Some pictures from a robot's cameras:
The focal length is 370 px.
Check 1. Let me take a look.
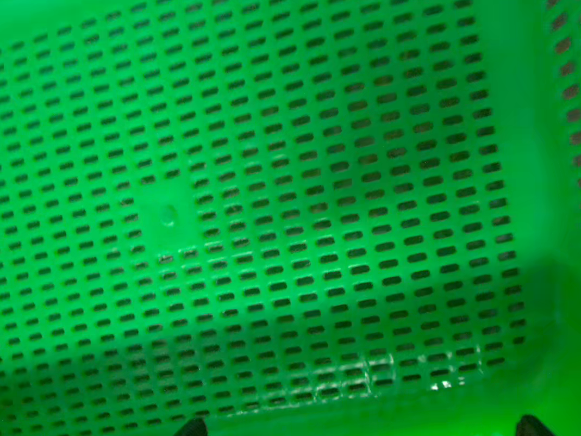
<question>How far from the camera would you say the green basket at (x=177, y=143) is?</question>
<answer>about 7.9 inches</answer>
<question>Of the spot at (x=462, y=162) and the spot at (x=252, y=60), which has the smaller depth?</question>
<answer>the spot at (x=462, y=162)</answer>
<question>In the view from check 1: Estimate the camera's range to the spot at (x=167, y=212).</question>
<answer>about 8.0 inches</answer>
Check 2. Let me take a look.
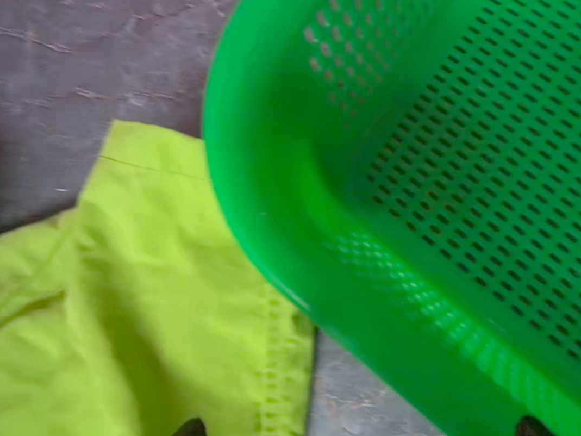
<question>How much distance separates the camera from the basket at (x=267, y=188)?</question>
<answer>about 4.9 inches</answer>
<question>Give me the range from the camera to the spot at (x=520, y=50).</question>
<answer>about 7.3 inches</answer>
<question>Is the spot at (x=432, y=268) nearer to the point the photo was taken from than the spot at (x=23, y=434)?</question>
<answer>yep</answer>
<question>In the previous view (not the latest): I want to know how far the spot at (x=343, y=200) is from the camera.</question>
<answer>about 7.1 inches</answer>
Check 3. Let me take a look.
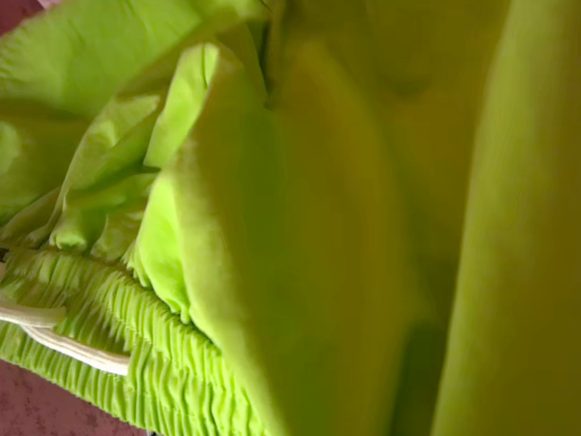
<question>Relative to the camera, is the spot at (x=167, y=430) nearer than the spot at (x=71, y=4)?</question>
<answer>yep</answer>
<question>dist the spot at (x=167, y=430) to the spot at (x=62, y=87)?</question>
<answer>about 9.5 inches</answer>
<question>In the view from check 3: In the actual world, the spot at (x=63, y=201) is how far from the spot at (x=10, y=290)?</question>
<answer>about 2.0 inches</answer>
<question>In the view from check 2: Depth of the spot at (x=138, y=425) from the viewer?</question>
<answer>about 7.1 inches</answer>
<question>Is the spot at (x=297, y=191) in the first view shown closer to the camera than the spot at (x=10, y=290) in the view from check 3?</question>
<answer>yep</answer>
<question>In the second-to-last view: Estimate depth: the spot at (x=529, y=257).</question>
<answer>about 6.8 inches</answer>
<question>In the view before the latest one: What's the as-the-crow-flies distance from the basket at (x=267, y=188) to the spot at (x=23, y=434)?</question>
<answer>about 8.4 inches</answer>
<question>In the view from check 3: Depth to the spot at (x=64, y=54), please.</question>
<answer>about 11.4 inches</answer>
